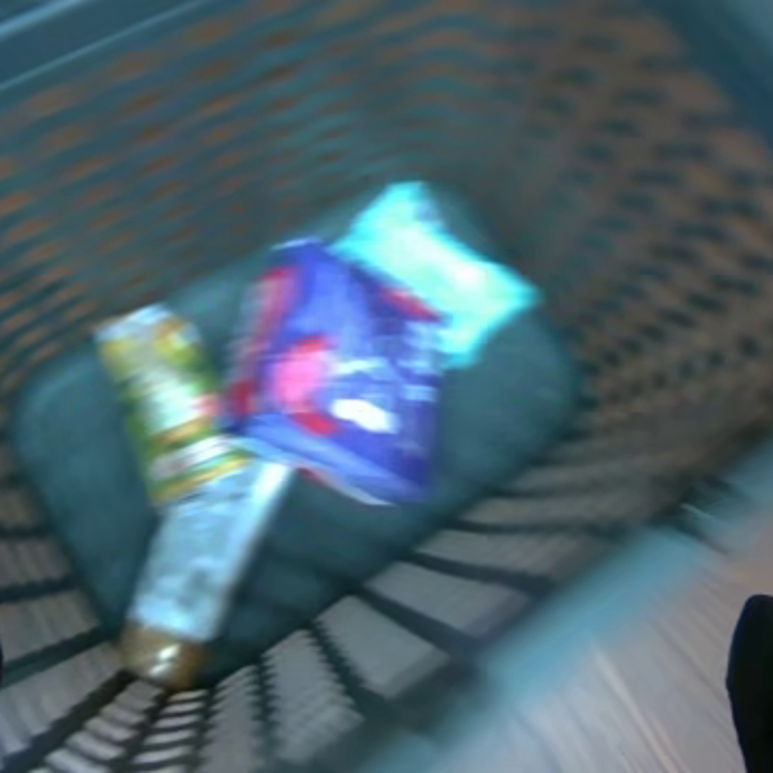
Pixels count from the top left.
left or right from the fingertips to the purple packet: left
the purple packet forward distance from tips along the gripper's axis: 11.4 inches
